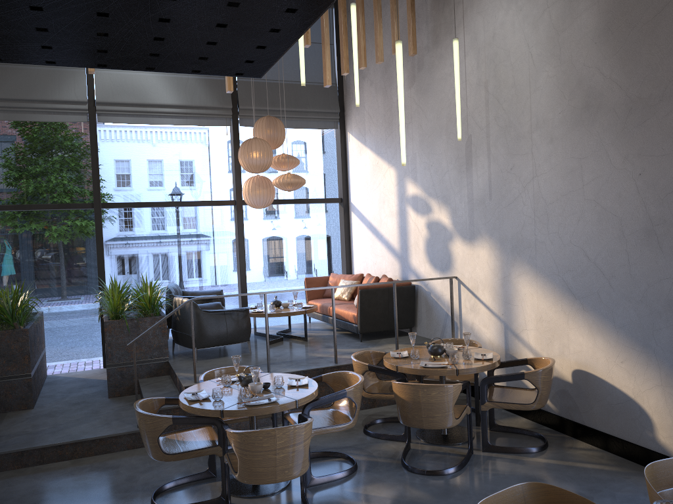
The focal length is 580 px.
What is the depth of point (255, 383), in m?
4.37
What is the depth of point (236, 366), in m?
4.83
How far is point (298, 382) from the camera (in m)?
4.75
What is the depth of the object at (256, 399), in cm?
426.8
